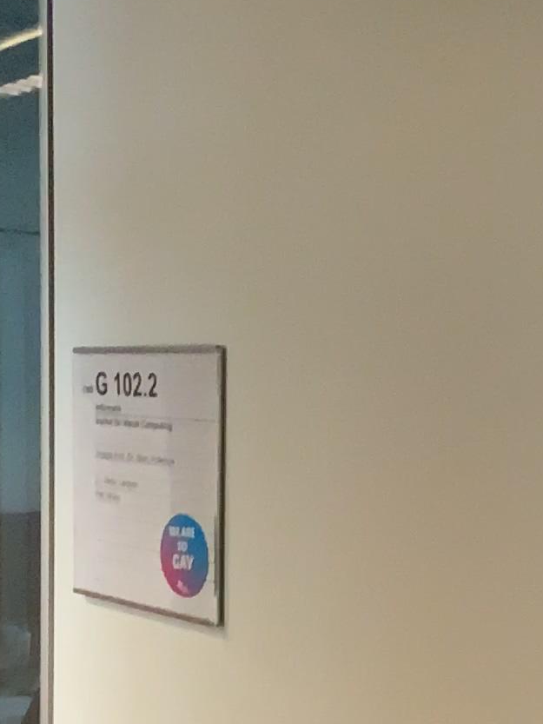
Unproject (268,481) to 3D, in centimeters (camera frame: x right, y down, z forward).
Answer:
(0, 9, 99)

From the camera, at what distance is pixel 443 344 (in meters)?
0.85

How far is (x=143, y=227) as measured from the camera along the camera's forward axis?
112 cm

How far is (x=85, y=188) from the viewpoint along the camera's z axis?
119cm

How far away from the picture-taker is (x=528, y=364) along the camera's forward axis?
80 cm

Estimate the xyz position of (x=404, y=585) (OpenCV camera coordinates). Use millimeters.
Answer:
(85, 143, 878)

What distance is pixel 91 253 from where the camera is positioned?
3.89 feet

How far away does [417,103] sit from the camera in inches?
34.6

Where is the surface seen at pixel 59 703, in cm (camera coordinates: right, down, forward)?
(-19, 30, 122)

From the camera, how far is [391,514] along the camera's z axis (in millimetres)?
889

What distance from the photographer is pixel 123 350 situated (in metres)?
1.14

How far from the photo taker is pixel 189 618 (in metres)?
1.07
